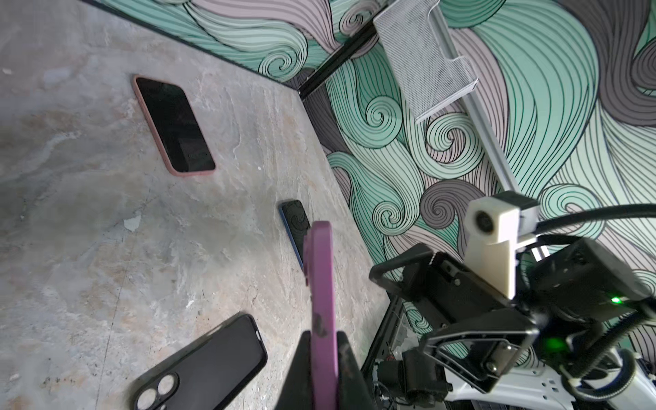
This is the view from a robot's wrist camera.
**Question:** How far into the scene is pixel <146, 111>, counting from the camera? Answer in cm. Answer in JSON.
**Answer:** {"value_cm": 32.7}

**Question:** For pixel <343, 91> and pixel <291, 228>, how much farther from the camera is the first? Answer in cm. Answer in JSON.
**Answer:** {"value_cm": 29.3}

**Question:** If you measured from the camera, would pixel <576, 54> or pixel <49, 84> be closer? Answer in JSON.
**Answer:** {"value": "pixel <49, 84>"}

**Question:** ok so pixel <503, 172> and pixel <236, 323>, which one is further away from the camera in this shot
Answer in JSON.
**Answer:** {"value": "pixel <503, 172>"}

